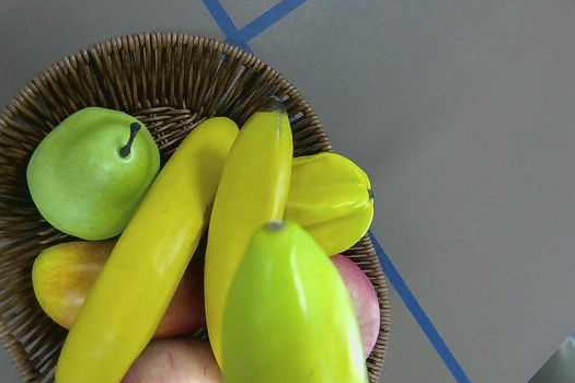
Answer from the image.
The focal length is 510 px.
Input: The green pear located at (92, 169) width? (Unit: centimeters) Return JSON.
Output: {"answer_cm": 6.5}
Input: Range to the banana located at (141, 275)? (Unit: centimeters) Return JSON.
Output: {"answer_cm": 25.1}
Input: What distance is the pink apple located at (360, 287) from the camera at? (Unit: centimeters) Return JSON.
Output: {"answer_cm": 32.0}
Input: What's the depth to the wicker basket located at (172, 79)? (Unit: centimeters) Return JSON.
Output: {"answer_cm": 32.7}
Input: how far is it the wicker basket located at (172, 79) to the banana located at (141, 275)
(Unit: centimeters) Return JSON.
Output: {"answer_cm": 13.4}
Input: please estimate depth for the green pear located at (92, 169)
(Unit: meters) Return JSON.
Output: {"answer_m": 0.253}
